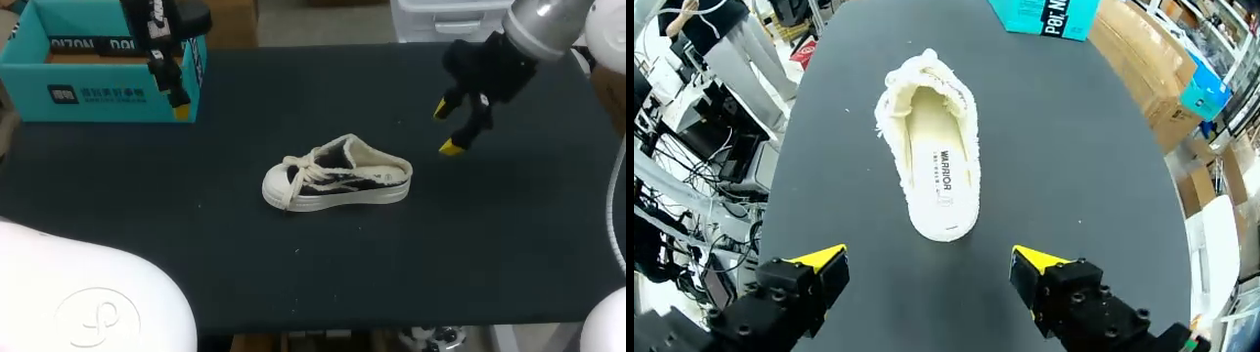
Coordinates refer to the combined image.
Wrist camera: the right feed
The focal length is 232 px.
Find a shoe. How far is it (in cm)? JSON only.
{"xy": [933, 149], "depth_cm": 28.0}
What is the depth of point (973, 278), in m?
0.223
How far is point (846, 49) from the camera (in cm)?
44.7
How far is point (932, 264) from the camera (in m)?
0.235
